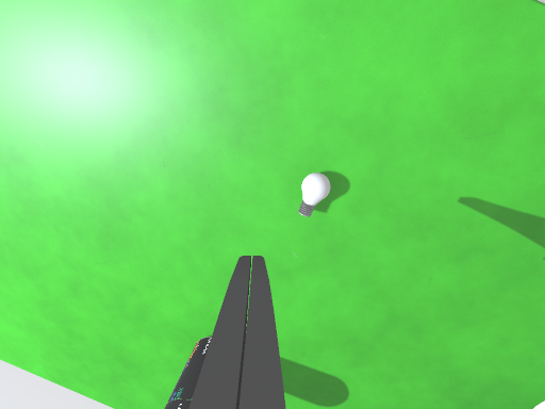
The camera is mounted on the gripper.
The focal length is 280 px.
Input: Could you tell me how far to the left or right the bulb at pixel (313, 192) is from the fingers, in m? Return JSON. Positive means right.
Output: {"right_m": 0.041}
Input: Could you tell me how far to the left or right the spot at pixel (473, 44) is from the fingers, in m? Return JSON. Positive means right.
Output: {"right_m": 0.144}
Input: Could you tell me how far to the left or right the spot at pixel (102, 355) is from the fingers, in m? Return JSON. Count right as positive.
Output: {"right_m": -0.226}
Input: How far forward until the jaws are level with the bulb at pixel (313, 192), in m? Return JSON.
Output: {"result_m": 0.097}
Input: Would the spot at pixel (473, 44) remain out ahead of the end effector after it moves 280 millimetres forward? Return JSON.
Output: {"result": false}
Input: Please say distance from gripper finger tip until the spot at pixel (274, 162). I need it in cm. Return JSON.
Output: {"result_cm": 13.3}
